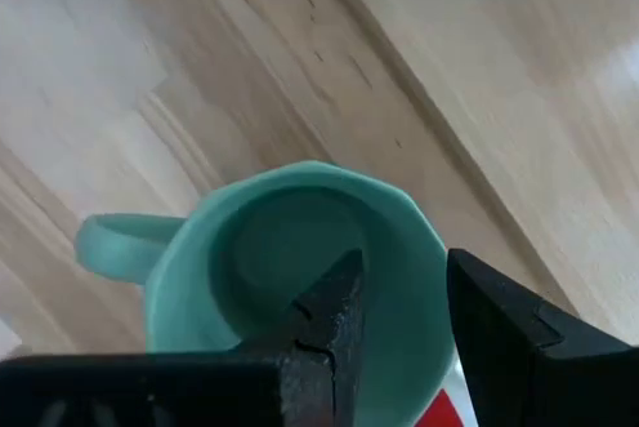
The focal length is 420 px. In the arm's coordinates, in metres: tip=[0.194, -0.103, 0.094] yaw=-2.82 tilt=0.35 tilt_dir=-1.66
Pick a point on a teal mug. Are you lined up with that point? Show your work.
Teal mug: at (272, 272)
Spot straight below the gripper: (389, 250)
Gap right in the image ≈ -0.041 m
Gap up in the image ≈ -0.015 m
Image right, in the arm's axes = (cos(yaw), sin(yaw)) = (cos(-2.82), sin(-2.82)) = (-0.949, -0.316)
Image up, in the arm's axes = (-sin(yaw), cos(yaw)) = (0.316, -0.949)
Move = gap right × image right + gap up × image up = -0.041 × (-0.949, -0.316) + (-0.015) × (0.316, -0.949) = (0.034, 0.027) m
Goal = tip + move = (0.194, -0.103) + (0.034, 0.027) = (0.228, -0.076) m
Distance to move = √(0.034² + 0.027²) = 0.043 m
Lined up (within 0.02 m)? 0.043 ≥ 0.02, so no
